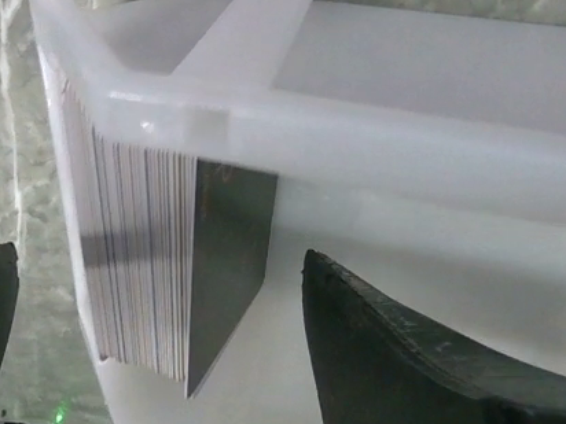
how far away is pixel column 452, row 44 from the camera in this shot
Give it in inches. 5.0
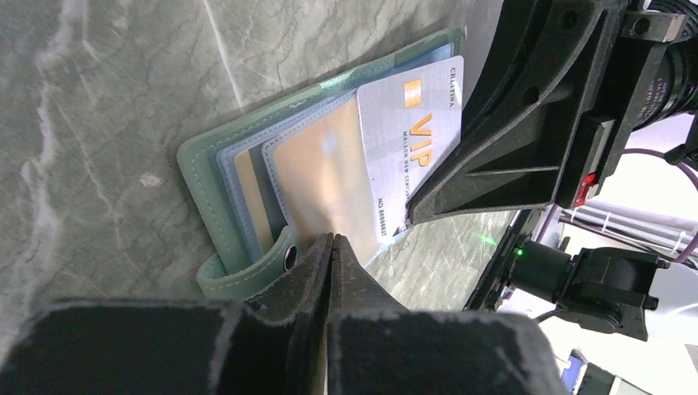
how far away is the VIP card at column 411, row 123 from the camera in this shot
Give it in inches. 6.6
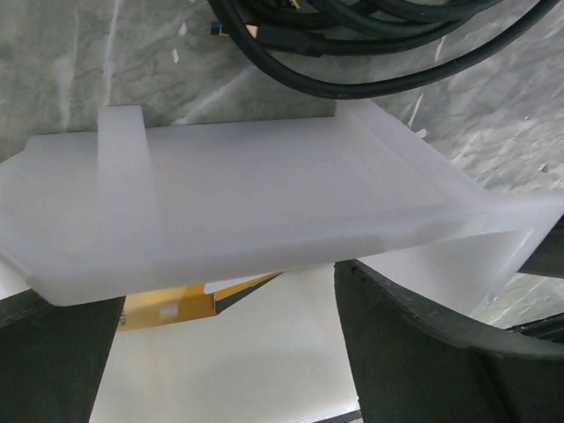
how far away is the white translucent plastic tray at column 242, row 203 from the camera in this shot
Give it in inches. 4.1
